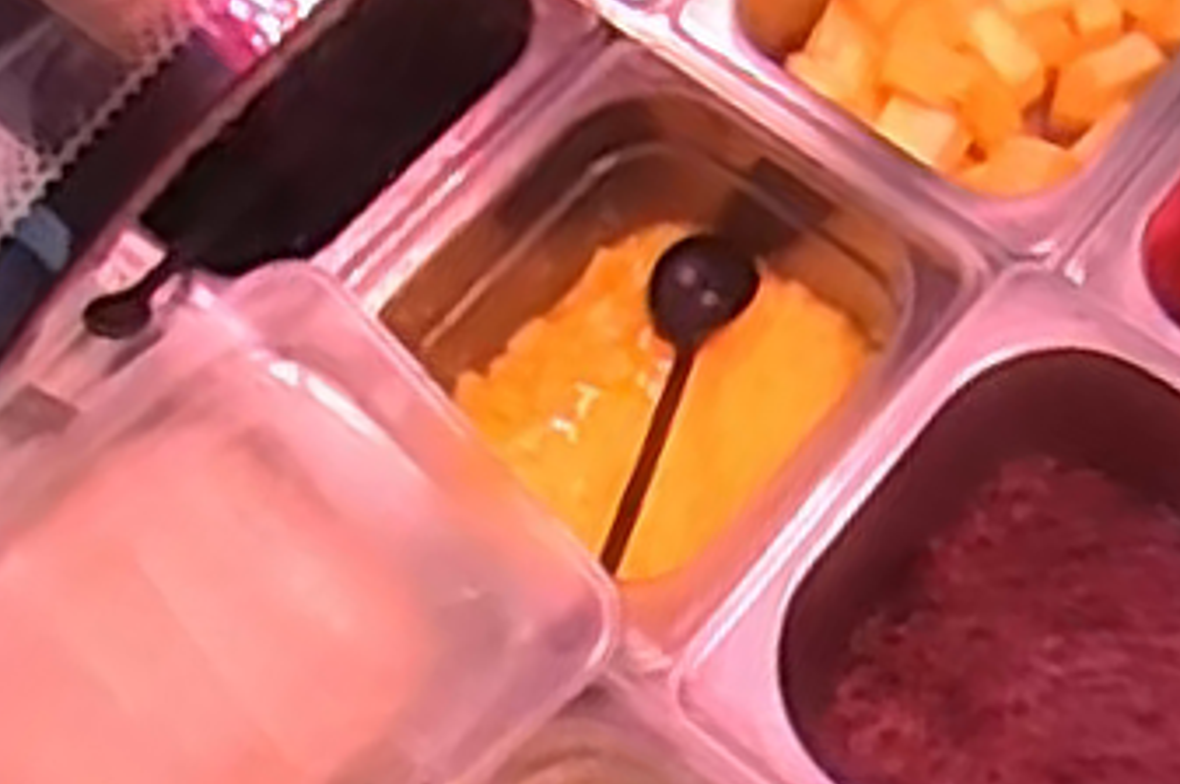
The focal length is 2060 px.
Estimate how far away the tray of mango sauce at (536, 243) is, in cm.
68.0
